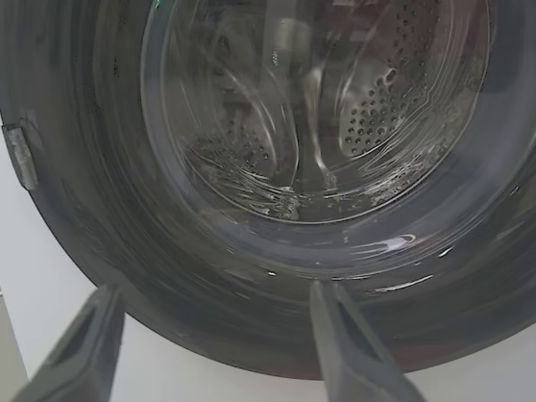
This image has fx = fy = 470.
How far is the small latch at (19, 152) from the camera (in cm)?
33.0
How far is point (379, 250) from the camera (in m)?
0.432
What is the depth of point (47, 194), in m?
0.361
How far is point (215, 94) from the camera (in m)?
0.388
